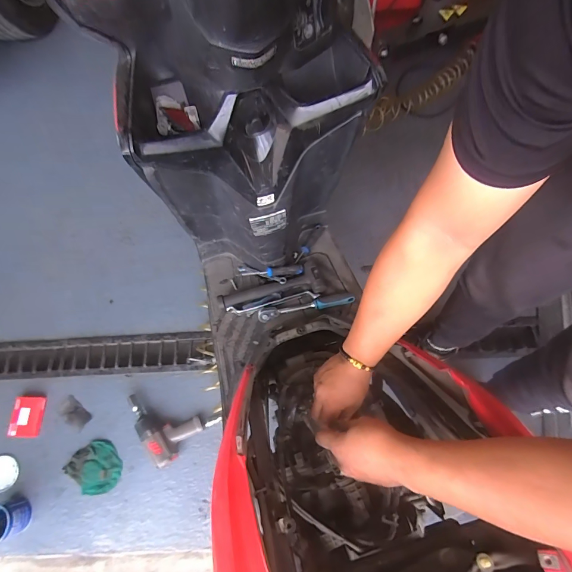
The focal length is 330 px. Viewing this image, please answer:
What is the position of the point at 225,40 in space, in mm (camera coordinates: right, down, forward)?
(-68, -270, 378)

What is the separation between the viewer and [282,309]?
2.728ft

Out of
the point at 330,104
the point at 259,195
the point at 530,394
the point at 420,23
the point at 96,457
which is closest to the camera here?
the point at 330,104

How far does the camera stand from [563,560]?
0.317m

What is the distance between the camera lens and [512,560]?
0.346 m

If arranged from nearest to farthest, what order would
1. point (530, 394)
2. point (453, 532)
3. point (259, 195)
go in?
point (453, 532) → point (259, 195) → point (530, 394)

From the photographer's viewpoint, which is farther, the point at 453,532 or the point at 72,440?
the point at 72,440

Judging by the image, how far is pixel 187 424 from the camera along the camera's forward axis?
1.017m

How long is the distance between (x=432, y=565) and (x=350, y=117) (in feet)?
2.117

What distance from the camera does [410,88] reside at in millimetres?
1521

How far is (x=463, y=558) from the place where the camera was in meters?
0.370

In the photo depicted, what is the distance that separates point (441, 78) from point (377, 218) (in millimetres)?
711

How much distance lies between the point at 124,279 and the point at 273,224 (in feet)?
2.654

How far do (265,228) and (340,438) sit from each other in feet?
1.556

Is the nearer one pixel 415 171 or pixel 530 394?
pixel 530 394

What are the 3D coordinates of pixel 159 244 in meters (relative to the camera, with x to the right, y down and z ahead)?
(-0.504, -0.162, 1.299)

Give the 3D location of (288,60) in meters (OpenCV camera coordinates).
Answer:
(0.002, -0.312, 0.479)

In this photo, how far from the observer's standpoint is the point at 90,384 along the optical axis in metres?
1.074

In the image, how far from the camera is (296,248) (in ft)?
3.144

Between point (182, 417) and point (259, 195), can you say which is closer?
point (259, 195)

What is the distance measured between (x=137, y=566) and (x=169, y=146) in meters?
1.117

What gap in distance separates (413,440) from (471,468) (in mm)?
68

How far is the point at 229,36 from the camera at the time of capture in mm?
371
